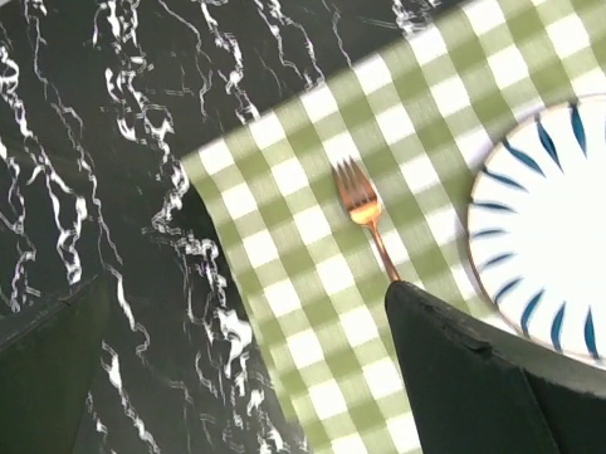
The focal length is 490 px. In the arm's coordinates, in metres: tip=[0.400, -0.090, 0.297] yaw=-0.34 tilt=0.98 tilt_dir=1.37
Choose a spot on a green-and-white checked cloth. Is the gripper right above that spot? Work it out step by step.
Green-and-white checked cloth: pixel (560, 32)
Spot straight below the gripper: (316, 282)
Offset right in the image ≈ 0.200 m
Offset up in the image ≈ 0.204 m
Image right, in the arm's axes = (cos(yaw), sin(yaw)) = (cos(-0.34), sin(-0.34)) = (0.943, -0.333)
Image up, in the arm's axes = (-sin(yaw), cos(yaw)) = (0.333, 0.943)
Move = offset right · image right + offset up · image up = 0.200 · (0.943, -0.333) + 0.204 · (0.333, 0.943) = (0.257, 0.126) m
Target = tip + move = (0.400, -0.090) + (0.257, 0.126) = (0.657, 0.036) m
Length of the move = √(0.257² + 0.126²) = 0.286 m
Lined up (within 0.02 m)? 0.286 ≥ 0.02, so no
